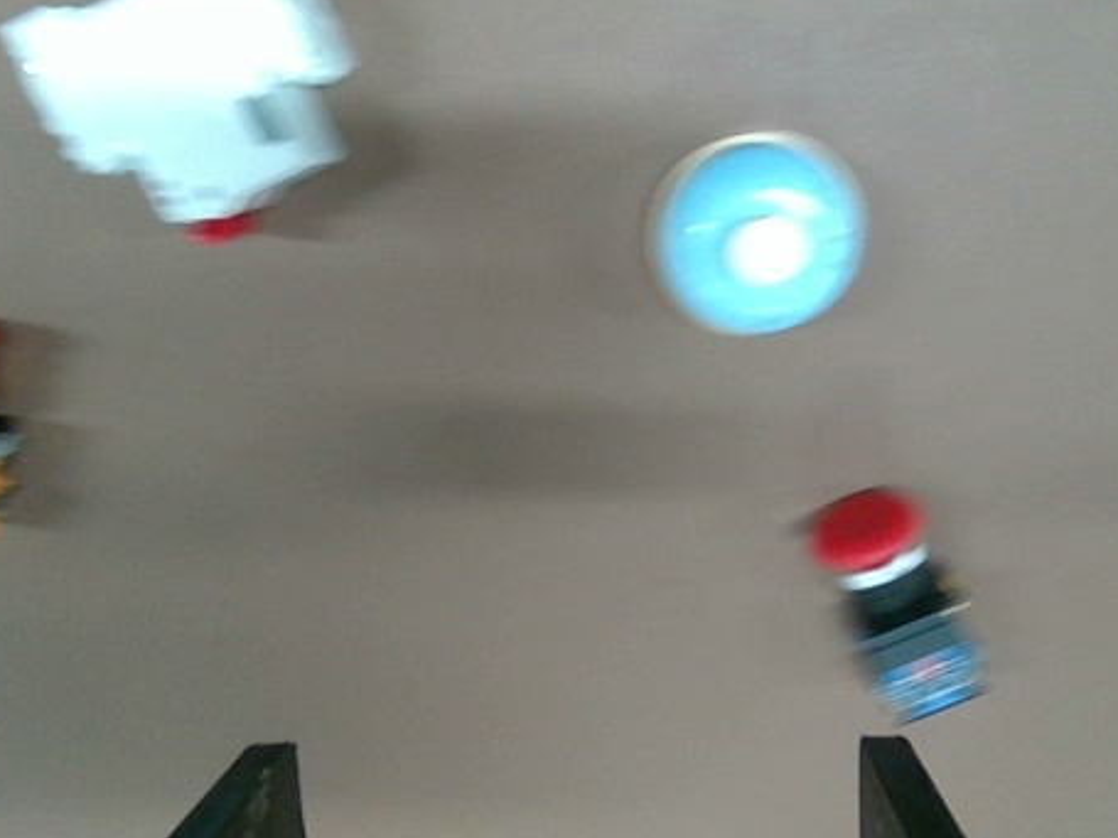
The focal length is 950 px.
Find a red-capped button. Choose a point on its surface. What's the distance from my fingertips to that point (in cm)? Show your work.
Where the fingertips would meet: at (579, 755), depth ≈ 16.4 cm
Red-capped button: at (873, 527), depth ≈ 32.1 cm
Forward = object depth - fingertip depth = 32.1 - 16.4 = 15.7 cm
Right of the fingertips ≈ 8.9 cm
Down from the fingertips ≈ -2.0 cm
Straight-line distance = √(forward² + right² + down²) = √(15.7² + 8.9² + (-2.0)²) = 18.2 cm
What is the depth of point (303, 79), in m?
0.269
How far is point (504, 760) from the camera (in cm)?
37.4
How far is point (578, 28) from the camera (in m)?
0.291
